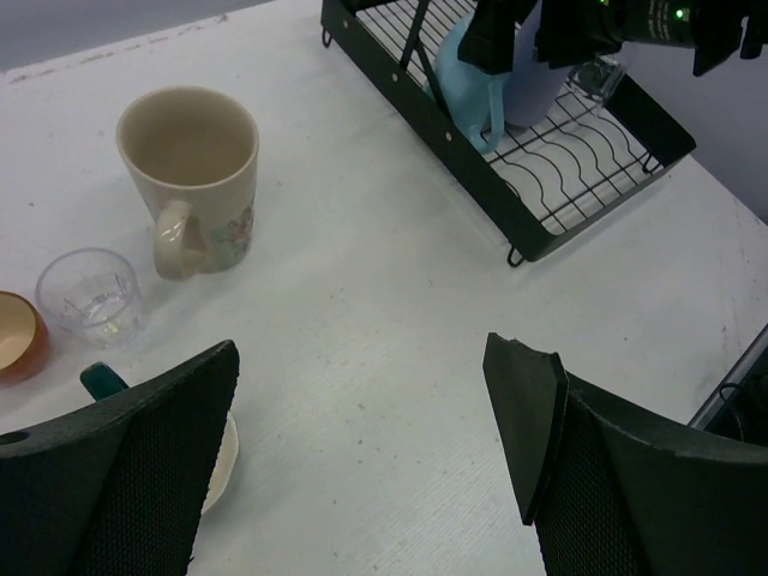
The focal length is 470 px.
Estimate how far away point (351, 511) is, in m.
0.367
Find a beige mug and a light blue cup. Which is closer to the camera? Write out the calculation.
Beige mug: pixel (187, 138), depth ≈ 35.1 cm
Light blue cup: pixel (473, 93), depth ≈ 46.0 cm
Compare the depths: 35.1 < 46.0
Closer to the camera: beige mug
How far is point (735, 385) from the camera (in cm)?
48.3
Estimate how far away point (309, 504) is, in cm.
36.2
